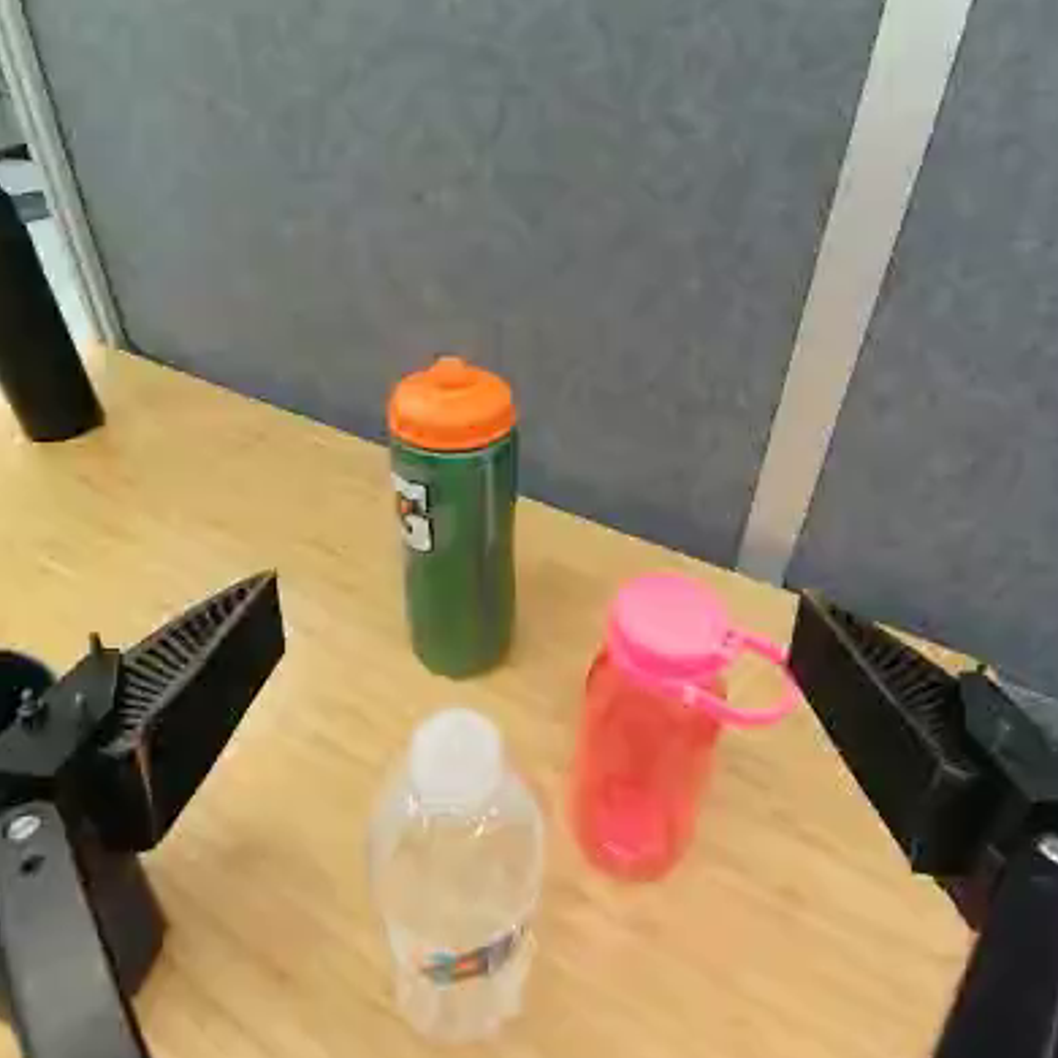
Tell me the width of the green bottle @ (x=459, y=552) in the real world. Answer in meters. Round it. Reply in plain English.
The width across the green bottle @ (x=459, y=552) works out to 0.07 m.

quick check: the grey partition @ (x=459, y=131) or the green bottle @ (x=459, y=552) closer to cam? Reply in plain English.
The nearer to the camera, of the grey partition @ (x=459, y=131) and the green bottle @ (x=459, y=552), is the green bottle.

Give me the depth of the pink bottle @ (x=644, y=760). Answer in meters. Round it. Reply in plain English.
From where the picture was taken, the pink bottle @ (x=644, y=760) is about 0.29 m away.

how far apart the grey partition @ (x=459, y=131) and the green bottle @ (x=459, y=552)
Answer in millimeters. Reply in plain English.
The distance from the grey partition @ (x=459, y=131) to the green bottle @ (x=459, y=552) is 333 mm.

